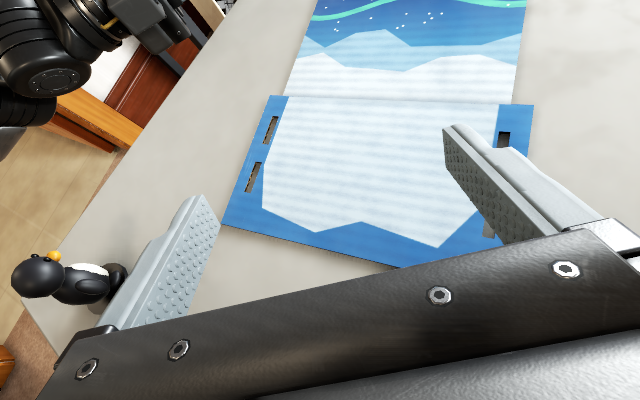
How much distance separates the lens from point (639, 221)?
0.515 ft

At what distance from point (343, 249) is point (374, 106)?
0.102m

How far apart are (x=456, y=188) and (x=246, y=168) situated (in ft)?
0.482

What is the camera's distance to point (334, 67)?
0.830ft

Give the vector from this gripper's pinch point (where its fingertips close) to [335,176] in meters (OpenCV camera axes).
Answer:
(0.009, -0.007, 0.066)

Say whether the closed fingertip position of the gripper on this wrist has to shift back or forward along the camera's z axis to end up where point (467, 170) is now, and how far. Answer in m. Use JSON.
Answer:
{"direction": "back", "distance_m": 0.032}

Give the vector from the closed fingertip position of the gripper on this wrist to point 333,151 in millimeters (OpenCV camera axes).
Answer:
(8, -24, 74)

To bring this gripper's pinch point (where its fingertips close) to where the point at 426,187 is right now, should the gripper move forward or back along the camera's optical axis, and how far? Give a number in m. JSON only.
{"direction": "forward", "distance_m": 0.043}

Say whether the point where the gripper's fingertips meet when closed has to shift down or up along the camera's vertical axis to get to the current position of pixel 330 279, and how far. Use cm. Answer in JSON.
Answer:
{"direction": "down", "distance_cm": 5.7}

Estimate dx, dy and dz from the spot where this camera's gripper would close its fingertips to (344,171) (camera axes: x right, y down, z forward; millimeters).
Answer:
(15, -10, 65)

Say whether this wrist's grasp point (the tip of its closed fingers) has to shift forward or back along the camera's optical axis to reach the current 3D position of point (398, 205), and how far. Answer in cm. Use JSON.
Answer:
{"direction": "forward", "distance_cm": 4.5}

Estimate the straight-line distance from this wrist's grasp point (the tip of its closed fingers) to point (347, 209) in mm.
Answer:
59

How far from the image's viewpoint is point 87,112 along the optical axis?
131.4cm

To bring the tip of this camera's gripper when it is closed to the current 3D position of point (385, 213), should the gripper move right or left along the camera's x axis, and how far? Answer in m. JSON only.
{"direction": "right", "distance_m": 0.038}

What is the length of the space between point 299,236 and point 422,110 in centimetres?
11.5

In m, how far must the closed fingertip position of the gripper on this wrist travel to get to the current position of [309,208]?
0.067

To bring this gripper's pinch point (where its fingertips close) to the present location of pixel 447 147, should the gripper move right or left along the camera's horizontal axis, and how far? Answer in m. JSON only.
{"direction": "right", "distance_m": 0.053}

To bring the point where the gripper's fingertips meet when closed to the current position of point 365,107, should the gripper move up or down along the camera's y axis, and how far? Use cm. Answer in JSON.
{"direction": "up", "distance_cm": 5.6}

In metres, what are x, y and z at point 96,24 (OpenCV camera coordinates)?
(-0.204, -0.160, 0.299)

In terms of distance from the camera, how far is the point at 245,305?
69 mm
